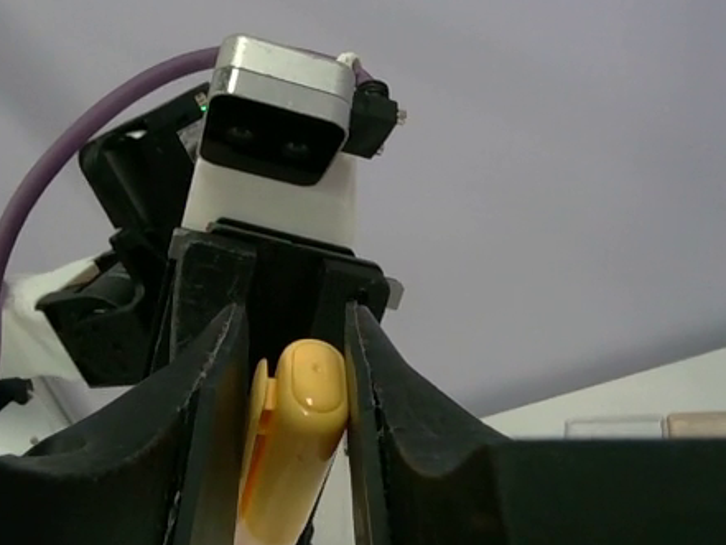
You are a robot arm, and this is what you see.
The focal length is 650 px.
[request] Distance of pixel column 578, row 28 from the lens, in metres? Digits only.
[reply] 0.582
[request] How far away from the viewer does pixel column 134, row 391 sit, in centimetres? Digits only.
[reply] 9.5
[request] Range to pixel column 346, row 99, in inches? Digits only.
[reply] 7.5
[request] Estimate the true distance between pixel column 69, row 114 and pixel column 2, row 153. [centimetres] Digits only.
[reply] 8.9
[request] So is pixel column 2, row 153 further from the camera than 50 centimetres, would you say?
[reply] Yes
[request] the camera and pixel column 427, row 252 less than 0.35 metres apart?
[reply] No
